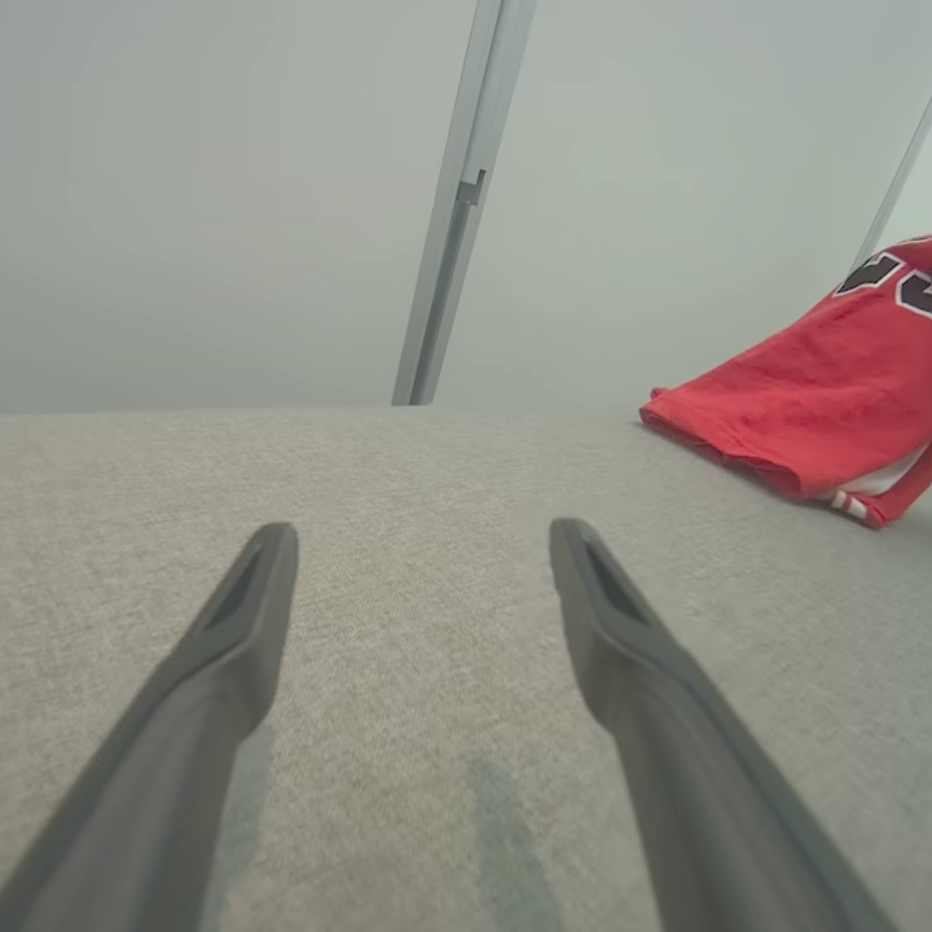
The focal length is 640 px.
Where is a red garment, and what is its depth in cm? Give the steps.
Pixel: (844, 403)
Edges: (817, 304), (927, 484)
Size in the image = √((927 − 817)² + (484 − 304)²) = 211 px
True size ≈ 11.5 cm
Distance = focal length × true size / size in the image = 640 × 11.5 / 211 = 34.9 cm
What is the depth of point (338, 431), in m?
0.29
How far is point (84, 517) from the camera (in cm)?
17.4
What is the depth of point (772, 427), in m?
0.36
